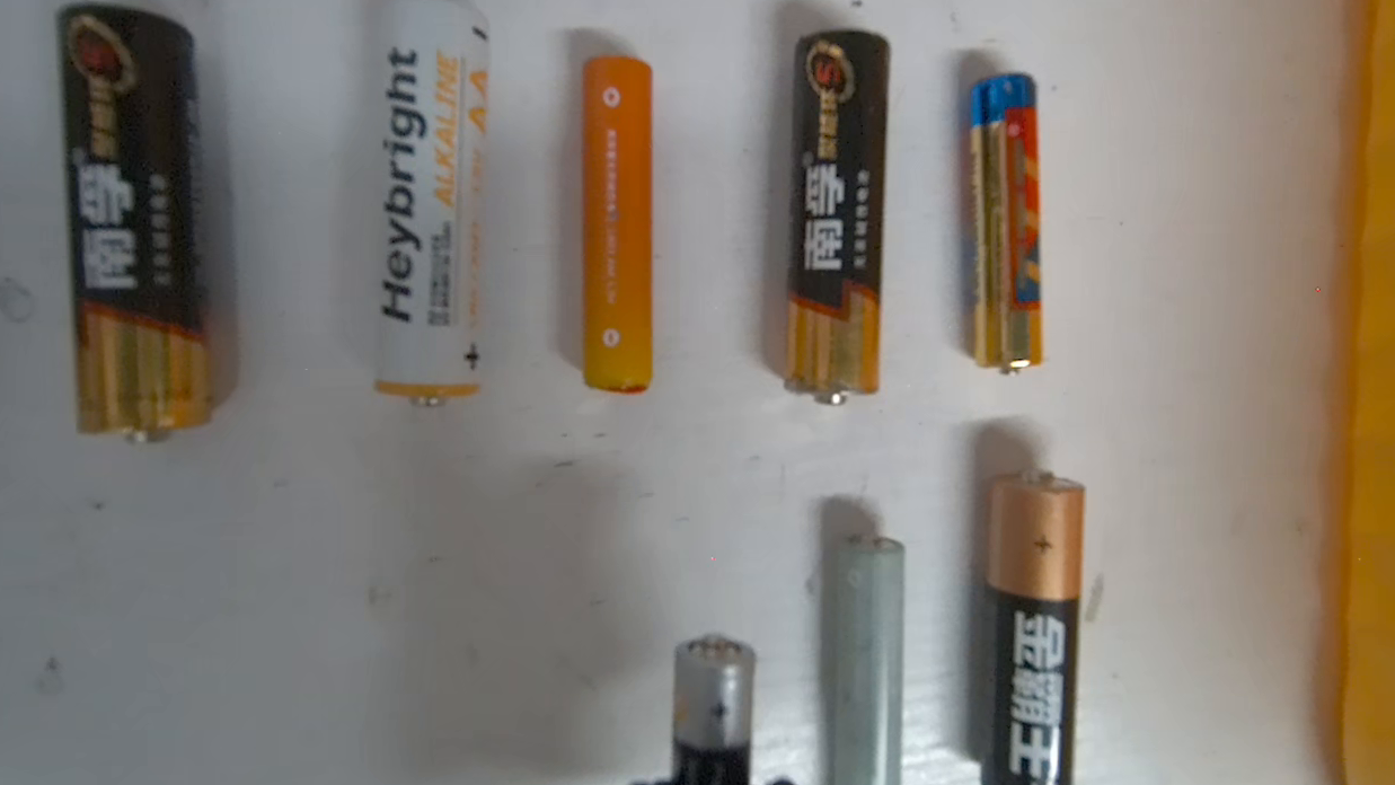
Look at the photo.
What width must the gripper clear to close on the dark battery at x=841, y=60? 1.3 cm
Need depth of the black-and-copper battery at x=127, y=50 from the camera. 9.0 cm
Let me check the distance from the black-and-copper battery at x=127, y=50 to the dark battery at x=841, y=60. 8.9 cm
